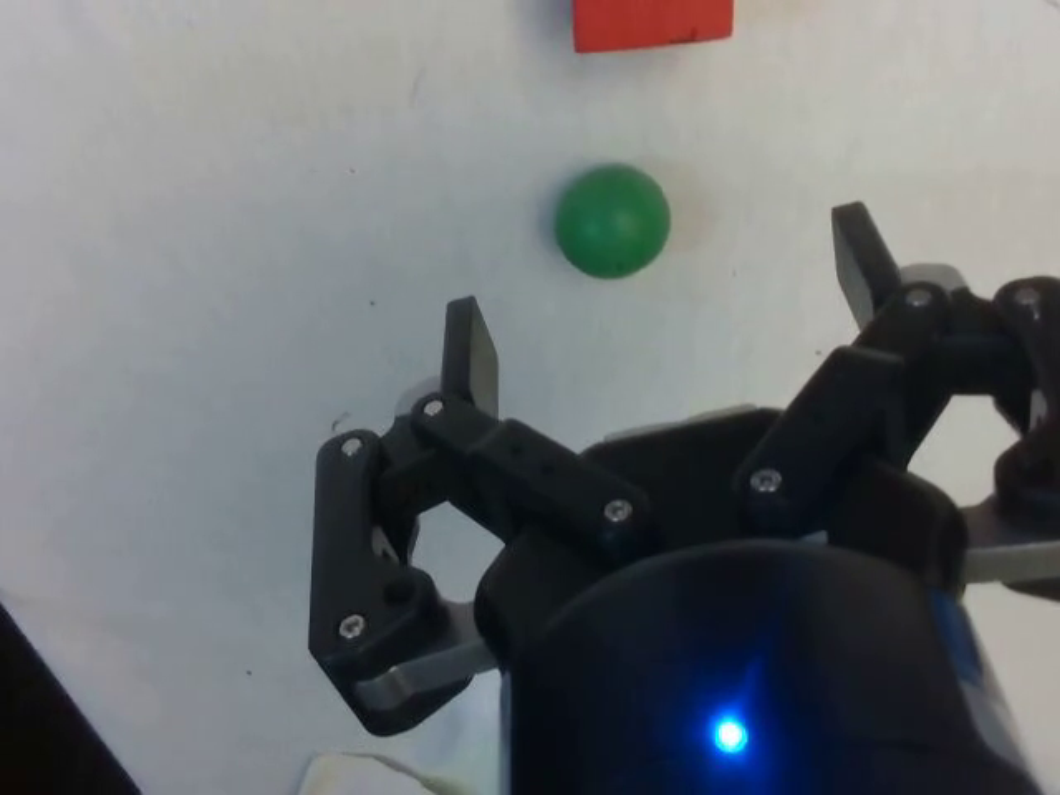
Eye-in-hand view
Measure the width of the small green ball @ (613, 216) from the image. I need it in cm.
4.3 cm
